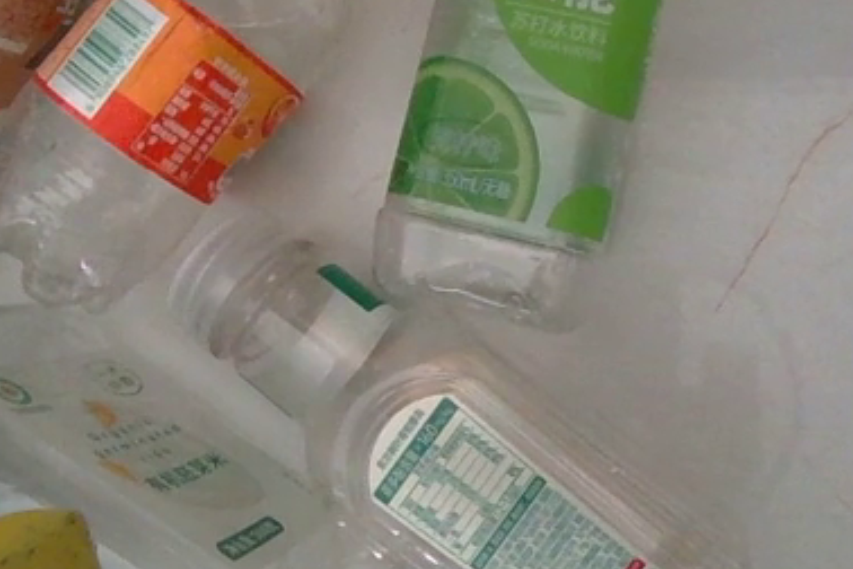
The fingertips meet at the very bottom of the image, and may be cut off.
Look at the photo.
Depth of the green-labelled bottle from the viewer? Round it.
21 centimetres
